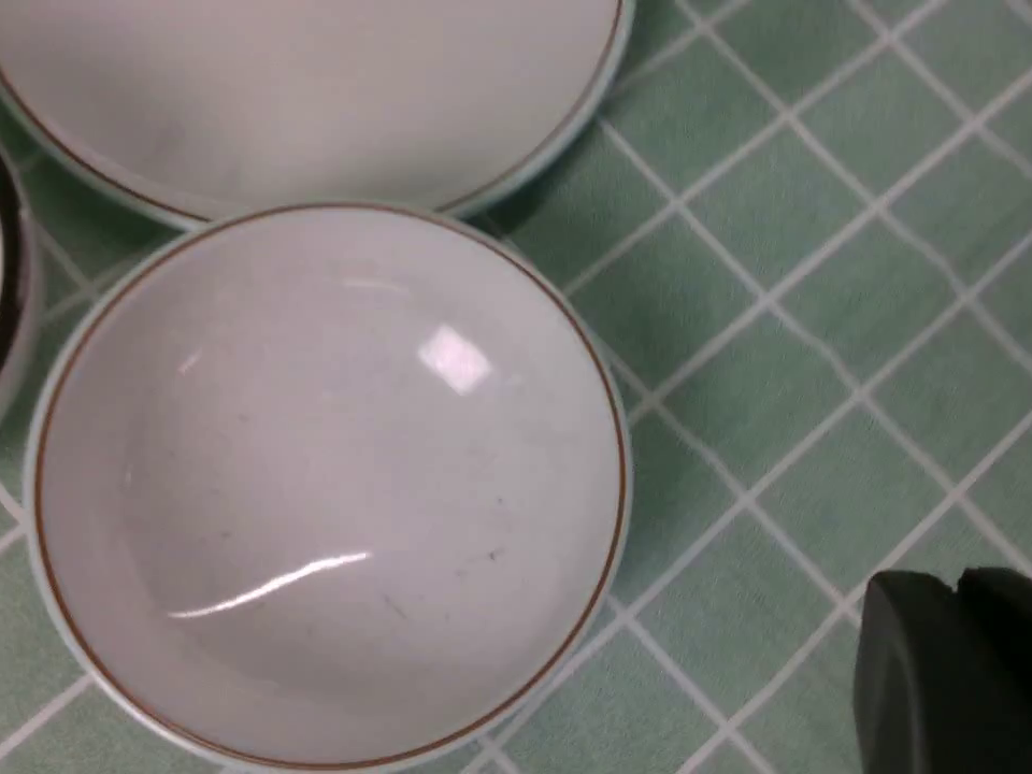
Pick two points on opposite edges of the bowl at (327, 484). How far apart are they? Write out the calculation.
True span ≈ 14.1 cm
Edges: (25, 488), (631, 488)
Span in pixels = 631 - 25 = 606 px
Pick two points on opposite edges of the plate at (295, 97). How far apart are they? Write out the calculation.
True span ≈ 15.6 cm
Edges: (12, 114), (593, 114)
Span in pixels = 593 - 12 = 581 px
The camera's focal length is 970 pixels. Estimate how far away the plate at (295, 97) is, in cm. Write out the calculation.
Depth = focal length × true span / span in pixels = 970 × 15.6 / 581 = 26.0 cm
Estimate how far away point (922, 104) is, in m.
0.330
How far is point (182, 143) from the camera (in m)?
0.266
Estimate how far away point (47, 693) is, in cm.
23.7
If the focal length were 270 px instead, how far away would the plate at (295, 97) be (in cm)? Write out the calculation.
Depth = focal length × true span / span in pixels = 270 × 15.6 / 581 = 7.2 cm
